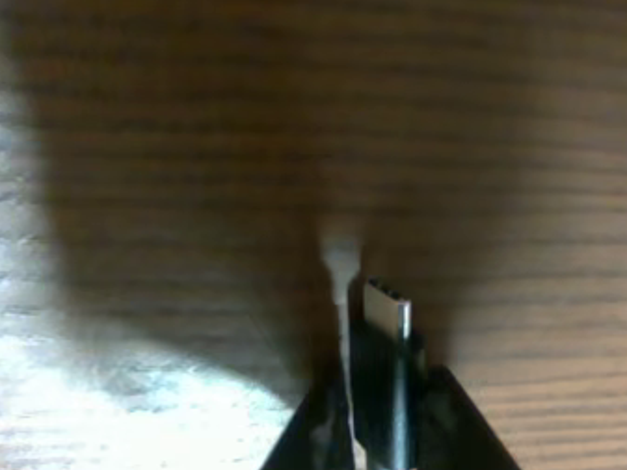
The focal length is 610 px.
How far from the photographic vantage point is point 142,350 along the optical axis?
86 mm

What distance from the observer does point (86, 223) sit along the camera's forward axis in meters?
0.076

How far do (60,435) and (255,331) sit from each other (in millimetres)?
32

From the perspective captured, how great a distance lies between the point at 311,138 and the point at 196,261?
0.022 metres

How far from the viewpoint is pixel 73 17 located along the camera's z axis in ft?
0.212

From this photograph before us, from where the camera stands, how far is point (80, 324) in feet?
0.271

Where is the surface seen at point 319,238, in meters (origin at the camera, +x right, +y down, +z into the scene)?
(0.001, 0.000, 0.081)

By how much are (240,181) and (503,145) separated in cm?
3.5

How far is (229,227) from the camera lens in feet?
0.259

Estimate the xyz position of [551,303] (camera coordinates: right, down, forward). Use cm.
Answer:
(3.7, 1.1, 9.2)

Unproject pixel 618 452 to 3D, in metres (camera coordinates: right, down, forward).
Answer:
(0.058, 0.042, 0.112)

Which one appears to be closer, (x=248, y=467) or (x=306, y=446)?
(x=306, y=446)

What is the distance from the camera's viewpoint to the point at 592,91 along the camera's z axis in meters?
0.076

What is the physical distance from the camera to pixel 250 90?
0.070m

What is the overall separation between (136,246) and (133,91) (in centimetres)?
2.0

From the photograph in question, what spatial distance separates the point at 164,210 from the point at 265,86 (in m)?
0.020

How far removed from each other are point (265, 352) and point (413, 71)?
1.77 inches

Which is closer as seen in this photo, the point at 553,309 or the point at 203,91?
the point at 203,91

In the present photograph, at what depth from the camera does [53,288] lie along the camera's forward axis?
0.261 feet

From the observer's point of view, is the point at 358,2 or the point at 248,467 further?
the point at 248,467

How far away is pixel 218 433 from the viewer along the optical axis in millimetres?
96
